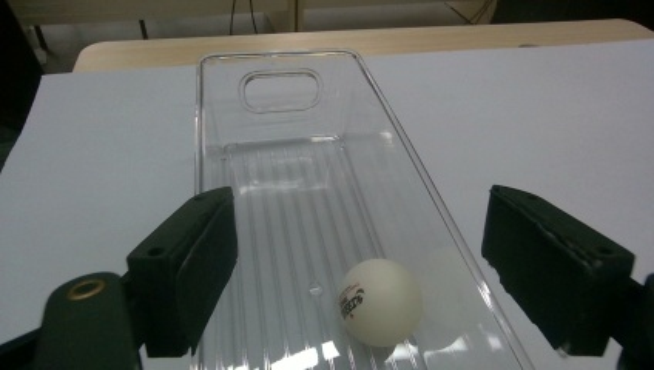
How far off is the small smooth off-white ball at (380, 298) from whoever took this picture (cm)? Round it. 15
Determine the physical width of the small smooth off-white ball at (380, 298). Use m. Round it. 0.04
